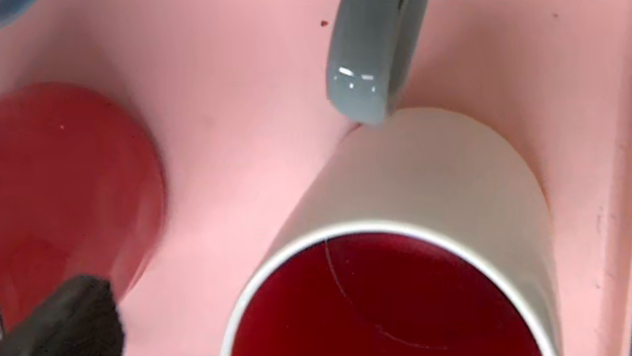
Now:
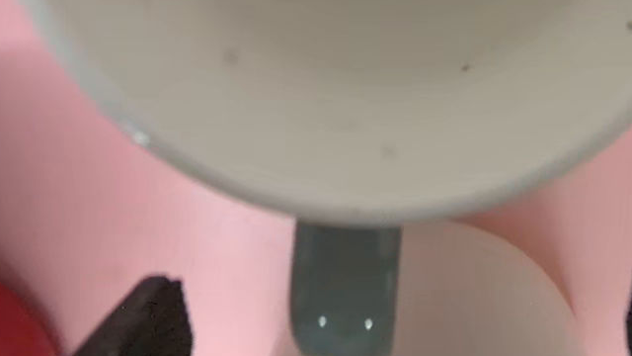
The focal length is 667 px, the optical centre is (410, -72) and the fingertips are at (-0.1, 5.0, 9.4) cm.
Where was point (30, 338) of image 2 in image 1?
[145, 154]
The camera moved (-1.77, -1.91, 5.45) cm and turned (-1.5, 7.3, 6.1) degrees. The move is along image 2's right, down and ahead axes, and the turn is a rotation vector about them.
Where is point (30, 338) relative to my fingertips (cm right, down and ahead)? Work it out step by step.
Match in image 1: (145, 154)
Lens distortion: small
With the camera's turn undone = (145, 154) rotated by (1.5, -7.3, -6.1) degrees = (71, 180)
Disparity in y = 180 - 338 = -158 px
Pixels from centre = 180 - (-72) = 252 px
Depth = (focal length * move down - pixels from centre * move ahead) / disparity = (667 * (-1.91) - 252 * 5.45) / (-158) = (-1273.97 - 1373.4) / (-158) = -2647.37 / (-158) = 16.8 cm
Right of the camera ~ -9.7 cm
Down from the camera ~ 9.7 cm
From the fingertips = (right, down, depth) - fingertips = (-9.7, 9.7, 16.8) - (-0.1, 5.0, 9.4) = (-9.6, 4.7, 7.4) cm
Between the fingers? no
